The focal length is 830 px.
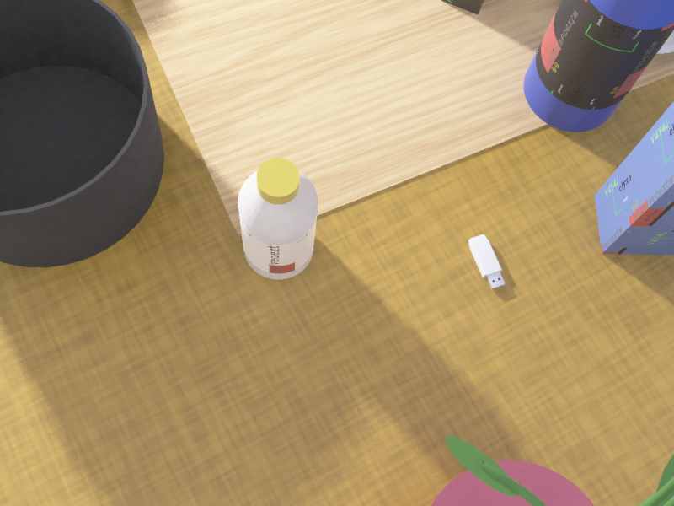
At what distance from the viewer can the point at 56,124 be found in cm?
72.1

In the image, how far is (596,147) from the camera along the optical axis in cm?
75.2

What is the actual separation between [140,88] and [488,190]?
0.314m

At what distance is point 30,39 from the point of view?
0.704 metres

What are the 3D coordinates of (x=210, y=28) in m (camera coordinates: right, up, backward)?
(-0.118, 0.209, -0.769)

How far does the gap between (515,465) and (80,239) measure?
0.366 m

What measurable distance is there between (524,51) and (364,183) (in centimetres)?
21.0

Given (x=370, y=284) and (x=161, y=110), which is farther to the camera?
(x=161, y=110)

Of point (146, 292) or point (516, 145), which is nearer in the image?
point (146, 292)

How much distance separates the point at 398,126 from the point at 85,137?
0.276 m

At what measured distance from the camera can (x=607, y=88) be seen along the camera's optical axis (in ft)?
2.245

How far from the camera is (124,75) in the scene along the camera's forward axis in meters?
0.717

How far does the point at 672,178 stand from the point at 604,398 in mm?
192

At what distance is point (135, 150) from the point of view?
2.008 ft

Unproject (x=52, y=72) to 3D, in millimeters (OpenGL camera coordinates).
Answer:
(-254, 161, -739)

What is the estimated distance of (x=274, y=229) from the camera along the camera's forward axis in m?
0.595

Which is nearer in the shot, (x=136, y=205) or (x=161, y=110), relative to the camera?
(x=136, y=205)

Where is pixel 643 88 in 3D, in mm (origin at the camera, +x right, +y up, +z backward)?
(288, 155, -778)

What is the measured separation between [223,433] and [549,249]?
31.5 cm

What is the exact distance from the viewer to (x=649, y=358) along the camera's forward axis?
0.684 metres

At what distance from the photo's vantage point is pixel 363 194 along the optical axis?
0.719m
